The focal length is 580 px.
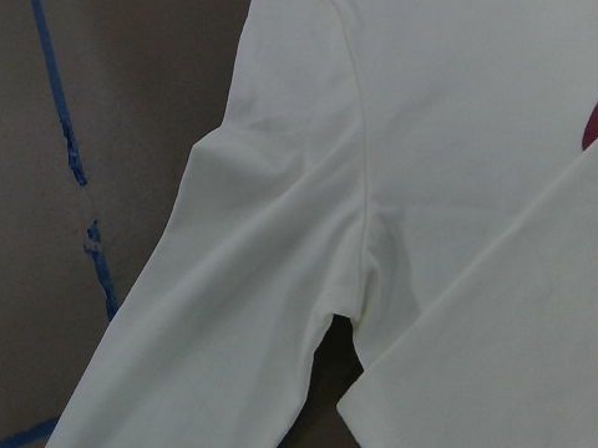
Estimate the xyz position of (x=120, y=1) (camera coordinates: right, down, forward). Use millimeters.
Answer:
(-125, -155, 393)

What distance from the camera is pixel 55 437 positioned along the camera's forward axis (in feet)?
1.225

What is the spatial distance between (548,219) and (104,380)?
10.68 inches

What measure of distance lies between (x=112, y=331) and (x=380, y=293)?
0.583 ft

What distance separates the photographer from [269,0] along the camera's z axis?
1.098 feet

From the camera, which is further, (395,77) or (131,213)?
(131,213)

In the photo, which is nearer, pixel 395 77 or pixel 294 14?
pixel 395 77

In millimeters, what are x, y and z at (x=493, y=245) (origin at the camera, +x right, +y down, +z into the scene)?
(88, 10, 265)

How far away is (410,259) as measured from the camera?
0.281 meters

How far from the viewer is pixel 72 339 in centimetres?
37.8

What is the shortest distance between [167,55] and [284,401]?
22.6 cm

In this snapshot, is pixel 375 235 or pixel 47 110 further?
pixel 47 110

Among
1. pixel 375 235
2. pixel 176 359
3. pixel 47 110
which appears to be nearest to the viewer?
pixel 375 235

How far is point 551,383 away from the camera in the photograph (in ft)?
0.815

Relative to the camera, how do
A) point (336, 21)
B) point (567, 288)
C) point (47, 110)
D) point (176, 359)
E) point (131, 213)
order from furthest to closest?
1. point (47, 110)
2. point (131, 213)
3. point (176, 359)
4. point (336, 21)
5. point (567, 288)

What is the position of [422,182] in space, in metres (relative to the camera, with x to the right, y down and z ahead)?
(0.060, -0.020, 0.282)

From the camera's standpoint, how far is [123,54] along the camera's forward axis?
386mm

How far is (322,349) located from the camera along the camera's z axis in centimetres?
29.8

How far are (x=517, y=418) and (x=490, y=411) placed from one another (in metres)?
0.011

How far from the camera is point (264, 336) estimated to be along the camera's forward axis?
1.020 feet

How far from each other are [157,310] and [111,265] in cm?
5.1

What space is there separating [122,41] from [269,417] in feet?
0.865

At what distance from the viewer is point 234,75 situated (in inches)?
13.42
